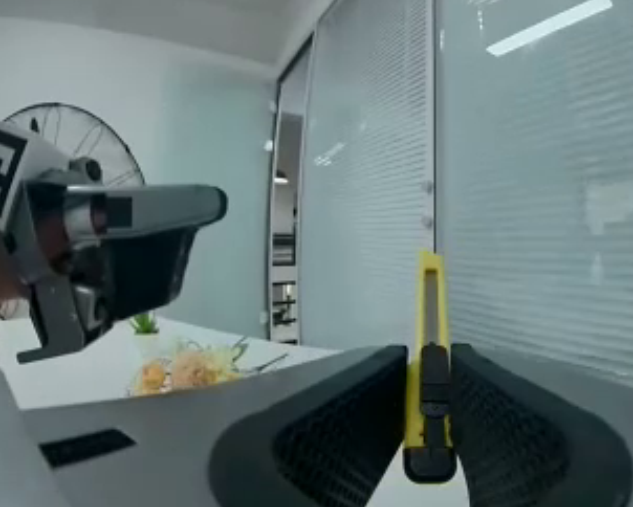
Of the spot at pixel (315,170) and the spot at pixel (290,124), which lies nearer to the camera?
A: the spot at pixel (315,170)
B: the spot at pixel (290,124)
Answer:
A
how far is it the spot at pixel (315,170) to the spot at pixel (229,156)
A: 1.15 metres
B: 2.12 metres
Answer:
A
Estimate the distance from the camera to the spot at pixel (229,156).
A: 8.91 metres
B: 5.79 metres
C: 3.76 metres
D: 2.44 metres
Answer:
D
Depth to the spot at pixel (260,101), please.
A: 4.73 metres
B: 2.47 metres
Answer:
B
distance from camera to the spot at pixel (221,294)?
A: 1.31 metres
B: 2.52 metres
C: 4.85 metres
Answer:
B
